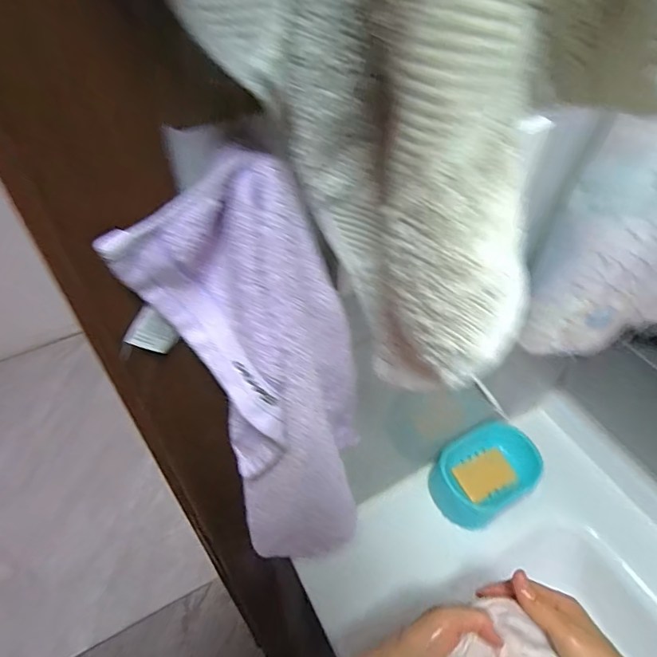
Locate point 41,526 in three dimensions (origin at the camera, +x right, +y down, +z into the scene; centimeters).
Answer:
(-82.8, 57.1, 136.6)

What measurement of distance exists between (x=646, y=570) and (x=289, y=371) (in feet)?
2.261

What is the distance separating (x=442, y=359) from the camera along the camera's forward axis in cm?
17.9

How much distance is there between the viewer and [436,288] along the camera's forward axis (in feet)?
0.519

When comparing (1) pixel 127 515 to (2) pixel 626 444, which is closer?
(2) pixel 626 444

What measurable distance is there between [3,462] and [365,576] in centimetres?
134.9

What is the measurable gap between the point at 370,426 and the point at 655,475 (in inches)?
16.37

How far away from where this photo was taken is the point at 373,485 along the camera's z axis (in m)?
0.735

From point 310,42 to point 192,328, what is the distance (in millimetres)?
154

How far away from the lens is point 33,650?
1218mm

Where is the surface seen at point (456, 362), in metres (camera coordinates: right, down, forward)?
(0.048, 0.013, 0.178)

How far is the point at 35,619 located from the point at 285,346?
145.4 centimetres

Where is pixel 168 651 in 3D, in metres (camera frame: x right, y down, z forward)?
(-0.411, 0.831, 1.219)

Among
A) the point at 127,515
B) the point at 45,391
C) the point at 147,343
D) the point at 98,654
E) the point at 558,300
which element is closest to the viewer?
the point at 147,343

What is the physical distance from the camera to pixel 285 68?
0.173 meters

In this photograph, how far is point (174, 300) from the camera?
25.0 cm

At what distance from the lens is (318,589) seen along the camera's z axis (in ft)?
2.016

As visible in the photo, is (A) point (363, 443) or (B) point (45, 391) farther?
(B) point (45, 391)

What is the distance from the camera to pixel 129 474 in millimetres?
1503

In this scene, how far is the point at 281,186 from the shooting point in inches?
8.49

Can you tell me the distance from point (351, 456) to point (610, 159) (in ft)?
1.729

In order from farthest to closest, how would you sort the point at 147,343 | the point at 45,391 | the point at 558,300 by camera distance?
1. the point at 45,391
2. the point at 558,300
3. the point at 147,343

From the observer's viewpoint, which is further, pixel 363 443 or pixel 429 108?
pixel 363 443
